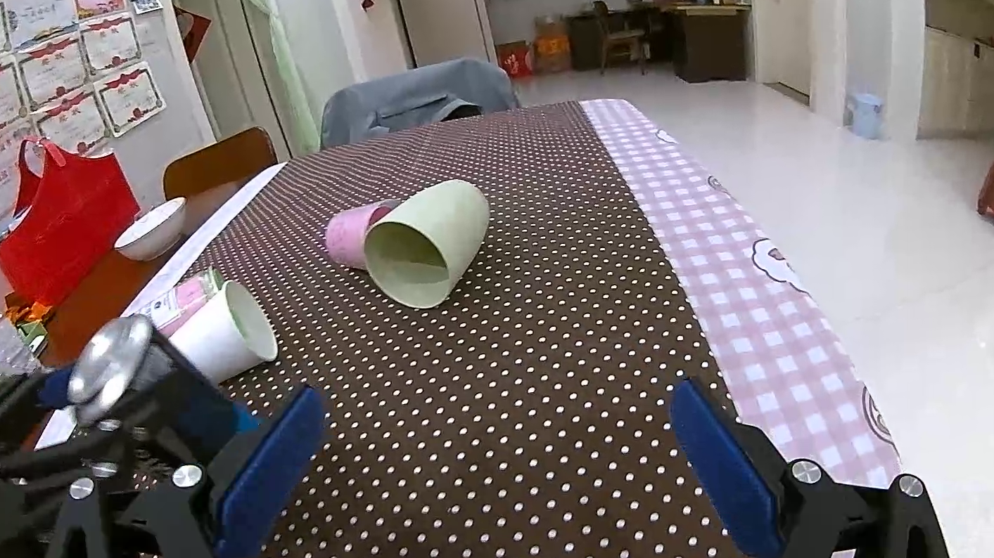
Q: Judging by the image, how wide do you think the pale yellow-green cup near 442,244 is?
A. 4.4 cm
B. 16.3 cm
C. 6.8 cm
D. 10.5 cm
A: C
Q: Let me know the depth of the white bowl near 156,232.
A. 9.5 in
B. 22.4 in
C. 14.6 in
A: B
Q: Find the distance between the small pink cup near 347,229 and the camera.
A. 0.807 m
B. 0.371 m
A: B
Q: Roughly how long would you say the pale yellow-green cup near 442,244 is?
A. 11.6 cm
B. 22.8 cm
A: A
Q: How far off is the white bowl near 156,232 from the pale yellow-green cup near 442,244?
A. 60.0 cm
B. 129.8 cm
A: A
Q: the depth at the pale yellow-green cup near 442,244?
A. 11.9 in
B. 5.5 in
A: A
